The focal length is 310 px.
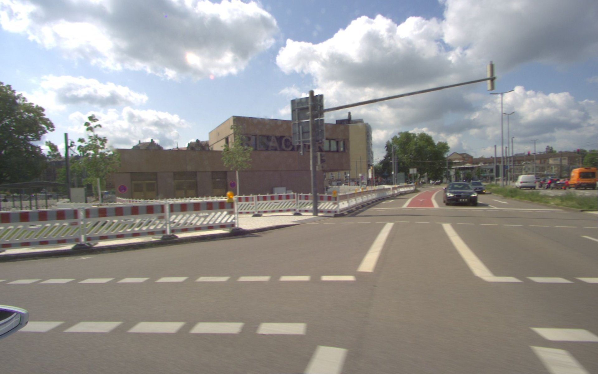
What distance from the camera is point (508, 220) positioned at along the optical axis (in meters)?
11.4

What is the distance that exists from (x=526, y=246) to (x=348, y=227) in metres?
5.03

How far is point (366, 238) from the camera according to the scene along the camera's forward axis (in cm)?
824

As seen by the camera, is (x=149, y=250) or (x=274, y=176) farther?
(x=274, y=176)

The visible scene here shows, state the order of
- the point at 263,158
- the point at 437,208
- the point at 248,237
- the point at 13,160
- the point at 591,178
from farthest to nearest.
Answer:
1. the point at 13,160
2. the point at 591,178
3. the point at 263,158
4. the point at 437,208
5. the point at 248,237

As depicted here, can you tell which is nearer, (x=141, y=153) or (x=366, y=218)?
(x=366, y=218)

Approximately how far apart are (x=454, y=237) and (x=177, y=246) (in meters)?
7.81

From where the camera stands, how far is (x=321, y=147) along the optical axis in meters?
31.4

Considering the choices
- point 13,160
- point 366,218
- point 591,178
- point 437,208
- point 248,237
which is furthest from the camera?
point 13,160

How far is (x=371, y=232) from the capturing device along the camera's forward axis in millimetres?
9294

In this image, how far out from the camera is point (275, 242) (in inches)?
323

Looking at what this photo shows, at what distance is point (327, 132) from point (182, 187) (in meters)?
15.2

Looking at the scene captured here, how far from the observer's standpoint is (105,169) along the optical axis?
1617cm

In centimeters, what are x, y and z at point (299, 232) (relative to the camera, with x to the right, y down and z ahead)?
(-1, 126, 1006)

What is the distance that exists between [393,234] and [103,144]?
15.5 meters

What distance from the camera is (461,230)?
9.29 meters

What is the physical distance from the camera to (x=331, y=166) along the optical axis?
105 ft

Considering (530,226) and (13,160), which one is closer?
(530,226)

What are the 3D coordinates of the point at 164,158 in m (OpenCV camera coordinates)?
(-10.64, -2.61, 24.13)

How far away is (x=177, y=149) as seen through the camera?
2460 cm

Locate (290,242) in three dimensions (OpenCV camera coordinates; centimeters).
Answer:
(-23, 126, 812)

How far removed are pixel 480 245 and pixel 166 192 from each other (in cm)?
2265

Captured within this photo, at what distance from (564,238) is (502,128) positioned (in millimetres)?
37588
